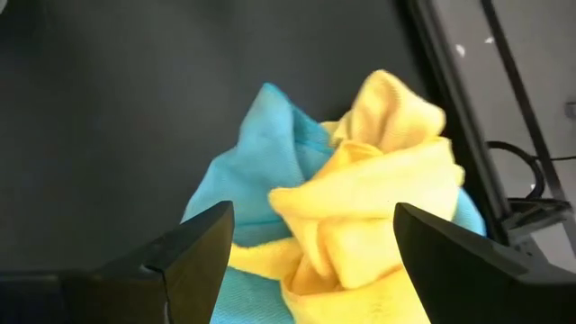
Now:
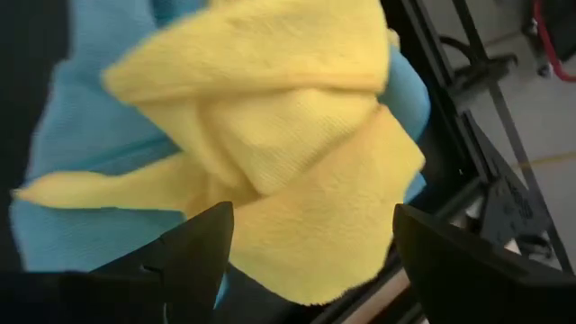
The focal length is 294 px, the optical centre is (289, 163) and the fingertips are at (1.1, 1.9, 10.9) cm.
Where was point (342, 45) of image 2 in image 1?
[423, 195]
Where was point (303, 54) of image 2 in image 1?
[396, 199]
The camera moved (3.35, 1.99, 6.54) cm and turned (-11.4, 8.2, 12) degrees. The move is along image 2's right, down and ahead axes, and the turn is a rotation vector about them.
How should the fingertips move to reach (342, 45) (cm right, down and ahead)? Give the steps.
Match in image 1: (423, 195)
Lens distortion: small
Without the rotation = (423, 195) rotated by (11.4, -8.2, -12) degrees = (373, 113)
Shift in y = 113 − 45 = 68 px
Pixels from centre = 113 − 163 = -50 px
Depth = (focal length × move down − pixels from centre × move ahead) ÷ shift = (294 × 1.99 − (-50) × 6.54) ÷ 68 = (585.06 − (-327)) ÷ 68 = 912.06 ÷ 68 = 13.4 cm
Right of the camera = (x − centre x) × depth ÷ focal length = (342 − 289) × 13.4 ÷ 294 = 2.4 cm
Down from the camera = (y − centre y) × depth ÷ focal length = (45 − 163) × 13.4 ÷ 294 = -5.4 cm
Offset = (right, down, depth) − fingertips = (2.4, -5.4, 13.4) − (1.1, 1.9, 10.9) = (1.3, -7.3, 2.5) cm
Is that point where the fingertips would close? no
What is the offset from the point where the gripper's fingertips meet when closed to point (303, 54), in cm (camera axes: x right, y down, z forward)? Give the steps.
Match in image 1: (396, 199)
Lens distortion: small
Without the rotation = (396, 199) rotated by (11.4, -8.2, -12) degrees = (350, 122)
Shift in y = 122 − 54 = 68 px
Pixels from centre = 122 − 163 = -41 px
Depth = (focal length × move down − pixels from centre × move ahead) ÷ shift = (294 × 1.99 − (-41) × 6.54) ÷ 68 = (585.06 − (-268.14)) ÷ 68 = 853.2 ÷ 68 = 12.5 cm
Right of the camera = (x − centre x) × depth ÷ focal length = (303 − 289) × 12.5 ÷ 294 = 0.6 cm
Down from the camera = (y − centre y) × depth ÷ focal length = (54 − 163) × 12.5 ÷ 294 = -4.6 cm
Offset = (right, down, depth) − fingertips = (0.6, -4.6, 12.5) − (1.1, 1.9, 10.9) = (-0.5, -6.5, 1.6) cm
Is that point where the fingertips would close? no
